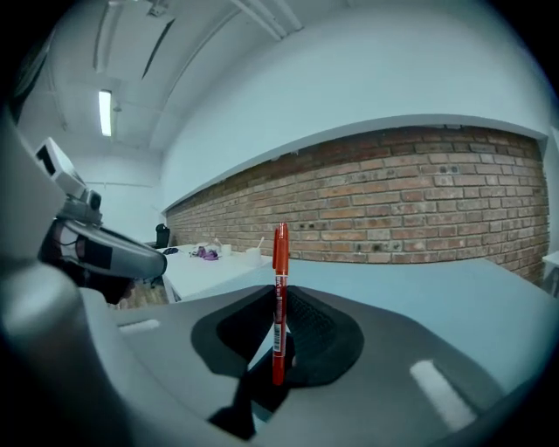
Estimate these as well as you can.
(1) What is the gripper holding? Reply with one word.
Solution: Marker
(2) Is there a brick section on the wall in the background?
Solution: Yes, there is.
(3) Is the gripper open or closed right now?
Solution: The gripper is closed around the object between its fingers.
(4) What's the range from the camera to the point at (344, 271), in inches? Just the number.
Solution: 20.5
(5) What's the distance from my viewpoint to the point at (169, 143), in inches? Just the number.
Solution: 82.9
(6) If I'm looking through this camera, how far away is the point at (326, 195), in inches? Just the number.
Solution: 25.8
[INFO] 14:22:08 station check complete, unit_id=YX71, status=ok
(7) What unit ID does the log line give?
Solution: The unit ID in the log line is YX71.
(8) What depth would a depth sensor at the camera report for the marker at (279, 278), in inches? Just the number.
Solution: 4.3
